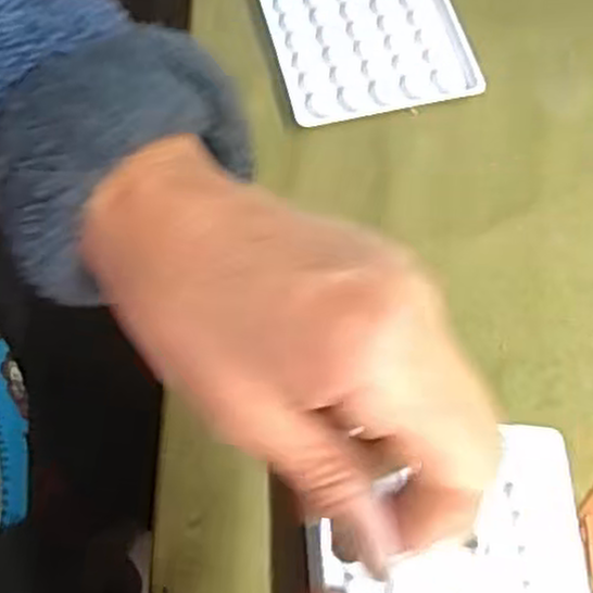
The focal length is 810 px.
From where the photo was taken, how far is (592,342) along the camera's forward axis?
0.39m

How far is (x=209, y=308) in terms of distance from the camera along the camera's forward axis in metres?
0.21

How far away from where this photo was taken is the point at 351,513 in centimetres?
23.2

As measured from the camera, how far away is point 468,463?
0.21m

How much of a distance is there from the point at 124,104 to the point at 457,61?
22.8cm

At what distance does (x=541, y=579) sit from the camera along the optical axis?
0.34 metres

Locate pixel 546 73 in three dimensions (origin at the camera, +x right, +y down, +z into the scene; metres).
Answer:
(0.121, -0.112, 0.414)

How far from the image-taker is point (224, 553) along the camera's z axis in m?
0.34

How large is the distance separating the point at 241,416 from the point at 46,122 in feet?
0.32

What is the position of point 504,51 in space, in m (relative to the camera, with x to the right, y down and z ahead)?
(0.101, -0.123, 0.412)

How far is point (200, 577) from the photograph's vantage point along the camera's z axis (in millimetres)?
333

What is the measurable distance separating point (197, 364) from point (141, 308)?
22 millimetres

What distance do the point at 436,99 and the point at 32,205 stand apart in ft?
0.78

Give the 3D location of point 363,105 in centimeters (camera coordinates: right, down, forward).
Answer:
(3.1, -9.2, 39.0)

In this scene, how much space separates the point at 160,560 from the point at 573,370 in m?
0.19

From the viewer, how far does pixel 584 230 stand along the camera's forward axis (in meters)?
0.40

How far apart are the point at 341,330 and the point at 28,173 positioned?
98 mm

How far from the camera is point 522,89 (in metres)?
0.41
